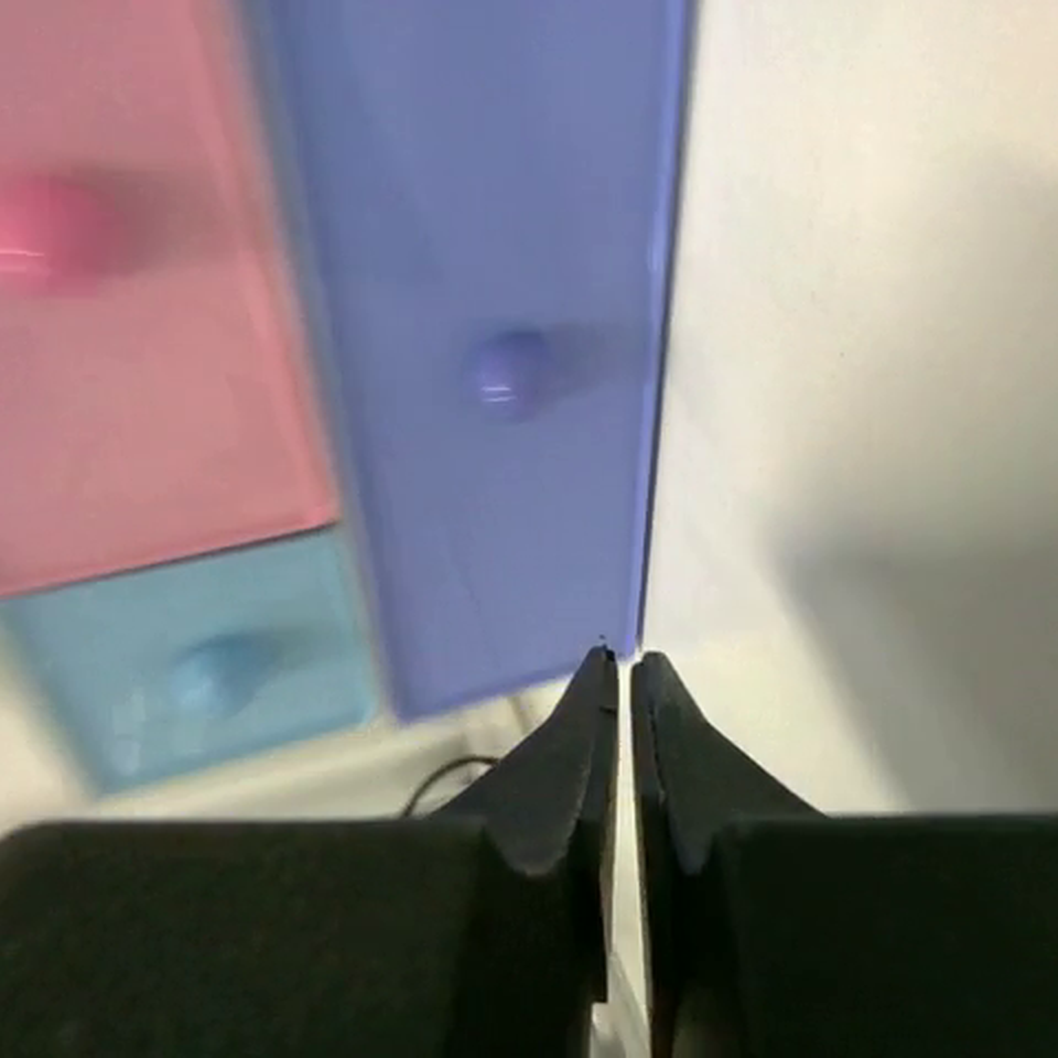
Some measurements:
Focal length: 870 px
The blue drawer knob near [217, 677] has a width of 2.9 centimeters.
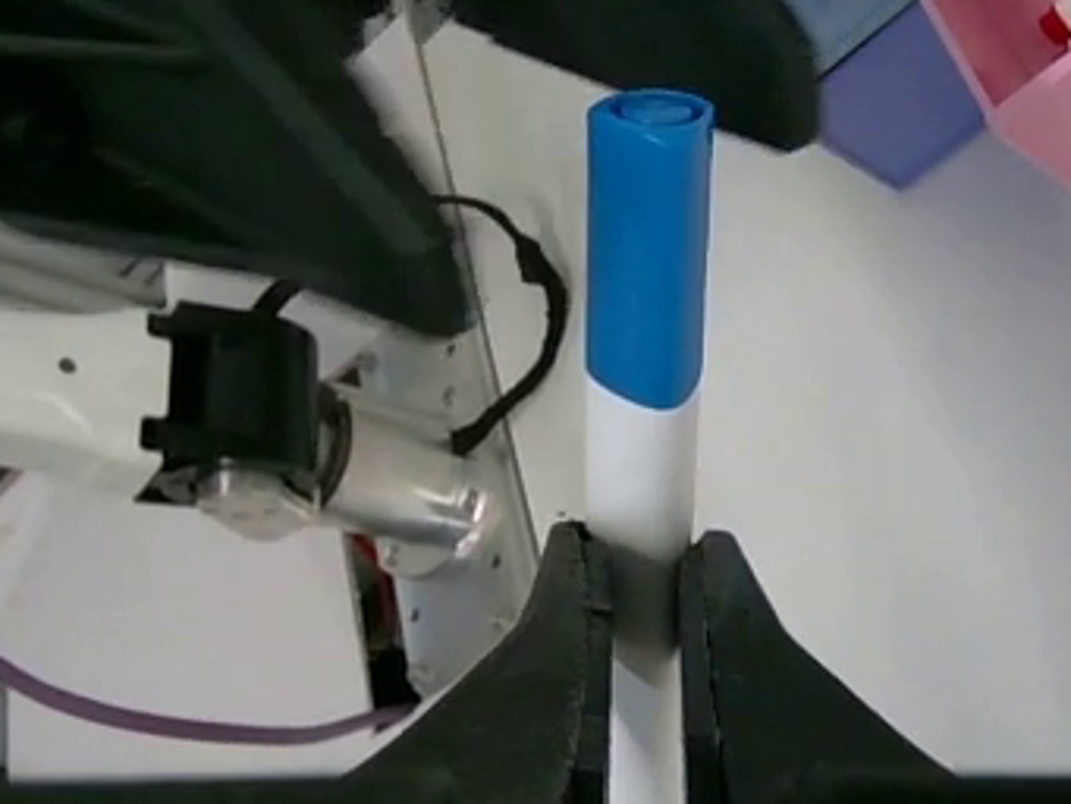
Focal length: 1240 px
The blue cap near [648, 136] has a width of 1.2 centimeters.
